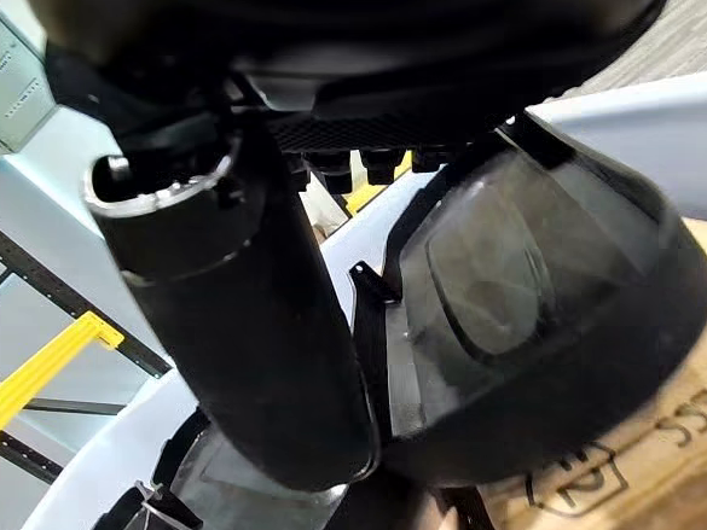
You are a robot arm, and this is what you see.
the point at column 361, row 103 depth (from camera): 6.2 cm.
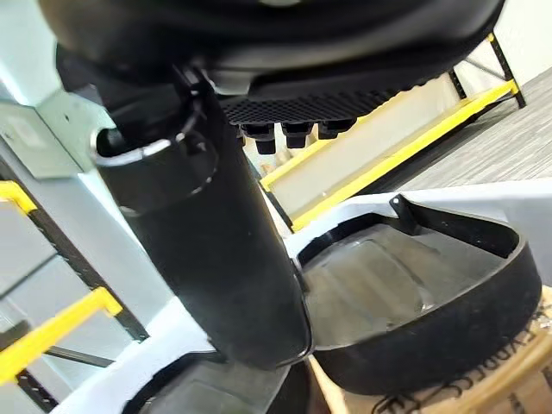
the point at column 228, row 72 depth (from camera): 5.6 cm.
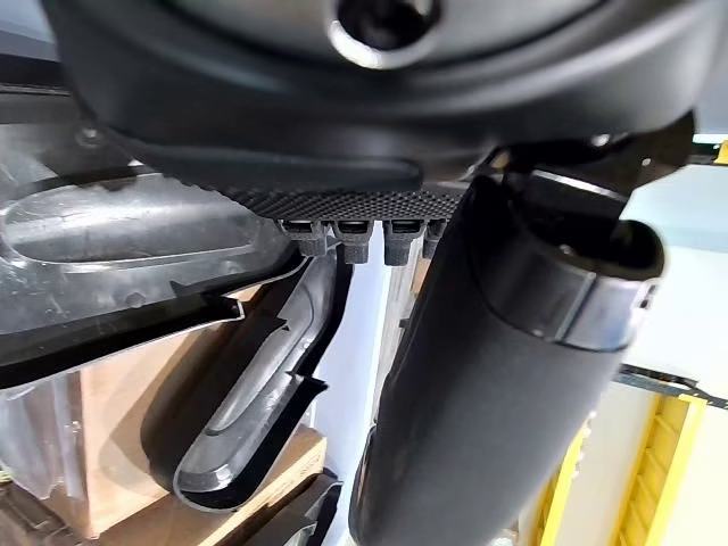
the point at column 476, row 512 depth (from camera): 7.8 cm.
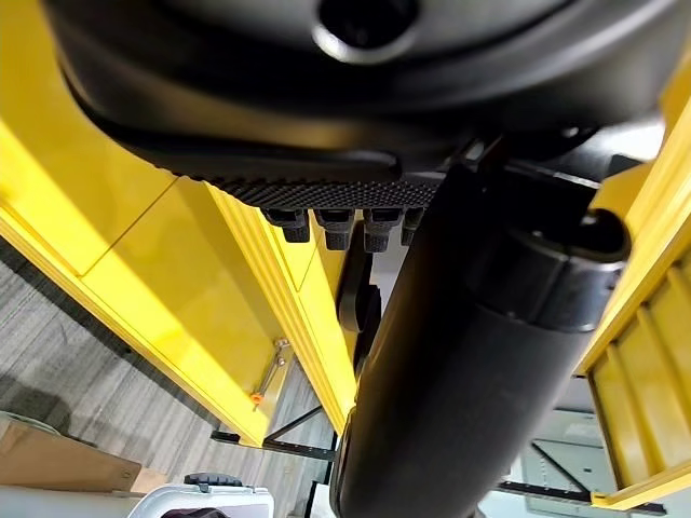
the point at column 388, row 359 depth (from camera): 6.7 cm.
